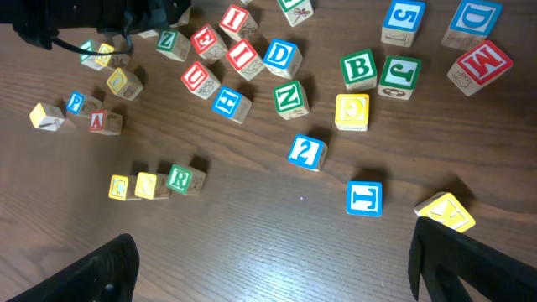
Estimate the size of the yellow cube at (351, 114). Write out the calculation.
Real span: about 3.5 cm
Opposite edges: (351, 94), (351, 130)
Span in the image = 130 - 94 = 36 px
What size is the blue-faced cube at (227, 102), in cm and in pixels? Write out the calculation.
Real span: about 4.1 cm
Opposite edges: (216, 97), (248, 112)
Span in the image = sqrt((248 - 216)^2 + (112 - 97)^2) = 35 px
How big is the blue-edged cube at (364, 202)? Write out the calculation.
Real span: about 3.0 cm
Opposite edges: (364, 181), (364, 215)
Span in the image = 215 - 181 = 34 px
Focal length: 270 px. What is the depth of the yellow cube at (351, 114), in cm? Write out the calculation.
Depth = focal length * real span / span in the image = 270 * 3.5 / 36 = 26.2 cm
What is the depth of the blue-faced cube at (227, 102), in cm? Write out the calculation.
Depth = focal length * real span / span in the image = 270 * 4.1 / 35 = 31.6 cm
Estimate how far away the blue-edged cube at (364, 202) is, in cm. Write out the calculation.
Depth = focal length * real span / span in the image = 270 * 3.0 / 34 = 23.8 cm
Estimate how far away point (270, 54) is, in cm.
29.8
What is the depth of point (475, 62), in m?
0.228
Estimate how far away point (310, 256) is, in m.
0.284
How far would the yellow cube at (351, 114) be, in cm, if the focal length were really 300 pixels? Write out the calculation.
Depth = focal length * real span / span in the image = 300 * 3.5 / 36 = 29.2 cm
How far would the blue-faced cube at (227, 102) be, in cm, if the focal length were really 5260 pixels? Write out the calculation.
Depth = focal length * real span / span in the image = 5260 * 4.1 / 35 = 616.2 cm
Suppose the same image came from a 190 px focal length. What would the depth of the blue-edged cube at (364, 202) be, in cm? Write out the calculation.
Depth = focal length * real span / span in the image = 190 * 3.0 / 34 = 16.8 cm
